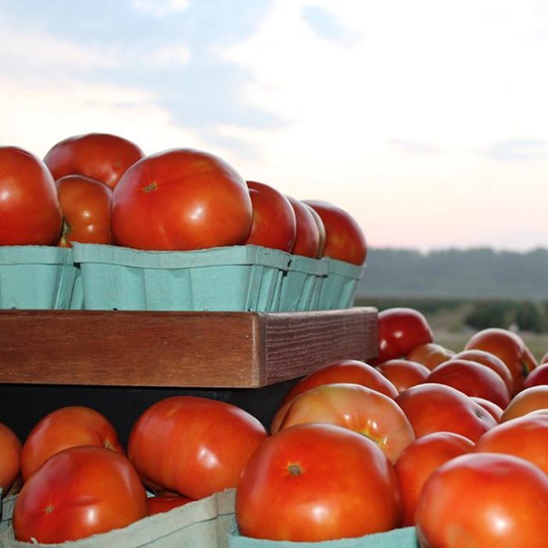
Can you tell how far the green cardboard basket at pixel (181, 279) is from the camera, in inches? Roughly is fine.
34 in
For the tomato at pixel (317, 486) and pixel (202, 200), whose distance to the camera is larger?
Pixel (202, 200)
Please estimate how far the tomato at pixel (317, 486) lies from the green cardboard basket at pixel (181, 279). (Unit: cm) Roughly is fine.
23 cm
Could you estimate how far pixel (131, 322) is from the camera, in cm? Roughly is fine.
83 cm
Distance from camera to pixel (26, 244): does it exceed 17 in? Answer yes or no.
Yes
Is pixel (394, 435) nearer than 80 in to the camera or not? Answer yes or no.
Yes
